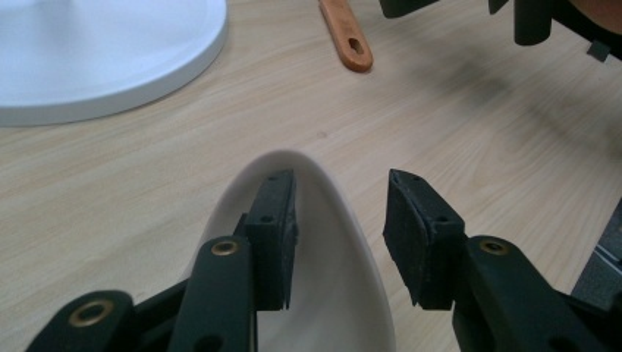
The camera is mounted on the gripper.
measured depth of point (201, 128) - 17.1 cm
measured depth of point (367, 96) - 21.8 cm
measured depth of point (531, 175) - 21.0 cm
